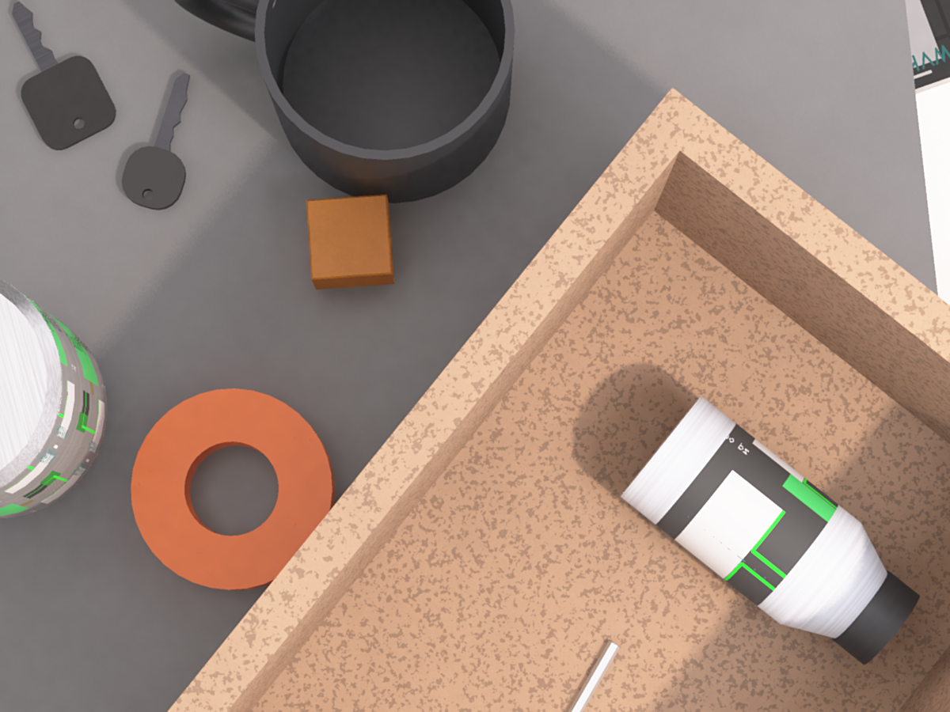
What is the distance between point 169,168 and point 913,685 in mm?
313

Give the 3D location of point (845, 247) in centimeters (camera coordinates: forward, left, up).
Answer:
(80.2, -11.2, 3.3)

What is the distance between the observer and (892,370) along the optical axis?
871 millimetres

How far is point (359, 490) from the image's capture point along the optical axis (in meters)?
0.795

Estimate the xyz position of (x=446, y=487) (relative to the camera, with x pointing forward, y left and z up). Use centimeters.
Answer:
(91.2, 1.0, -4.5)

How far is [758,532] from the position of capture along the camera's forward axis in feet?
2.845

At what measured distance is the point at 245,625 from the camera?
79.1cm

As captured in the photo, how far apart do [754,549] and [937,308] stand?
0.114 metres

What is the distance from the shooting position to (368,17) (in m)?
0.928

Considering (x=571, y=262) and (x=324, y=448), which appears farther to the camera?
(x=324, y=448)

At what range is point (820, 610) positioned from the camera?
0.871 meters

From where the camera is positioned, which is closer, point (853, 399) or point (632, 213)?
point (632, 213)

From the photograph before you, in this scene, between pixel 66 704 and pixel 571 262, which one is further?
pixel 66 704

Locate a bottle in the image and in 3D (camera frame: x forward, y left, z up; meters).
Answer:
(770,533), at (0.867, -0.097, -0.058)

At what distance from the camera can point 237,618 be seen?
2.987 feet

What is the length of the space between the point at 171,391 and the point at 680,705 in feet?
0.676

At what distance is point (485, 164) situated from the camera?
3.040 feet

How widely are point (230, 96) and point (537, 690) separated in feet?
0.765
